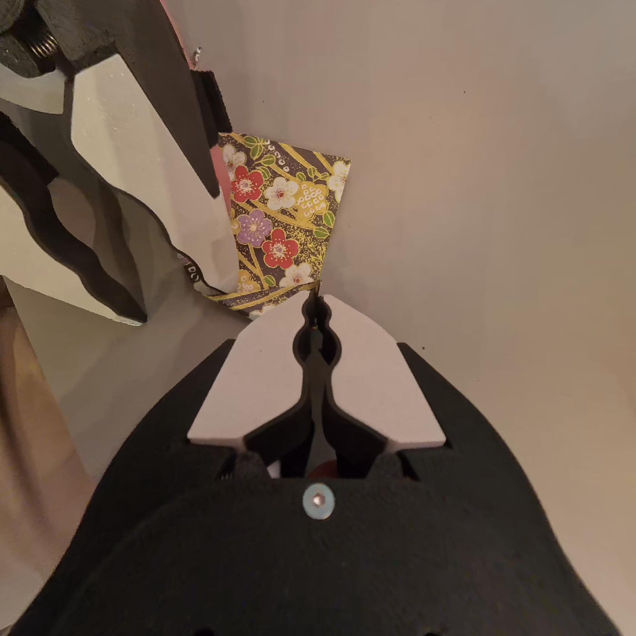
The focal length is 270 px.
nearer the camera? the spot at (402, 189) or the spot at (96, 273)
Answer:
The spot at (96, 273).
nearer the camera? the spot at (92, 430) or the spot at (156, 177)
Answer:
The spot at (156, 177).
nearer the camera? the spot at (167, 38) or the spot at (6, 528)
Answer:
The spot at (167, 38).
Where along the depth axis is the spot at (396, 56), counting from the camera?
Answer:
~15.3 centimetres.
